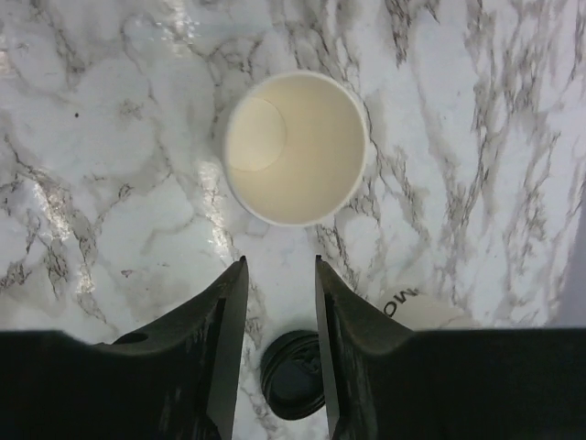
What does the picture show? A black two-fingered gripper above a marble-patterned surface with an empty cream-coloured cup, a round black object between the fingers, and a partly hidden white object.
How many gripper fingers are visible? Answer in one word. Two
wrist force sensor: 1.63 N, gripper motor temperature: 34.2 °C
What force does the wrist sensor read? 1.63 N
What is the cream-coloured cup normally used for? Holding drinks
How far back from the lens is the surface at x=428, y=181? 39.0 cm.
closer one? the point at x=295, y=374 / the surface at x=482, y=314 The point at x=295, y=374.
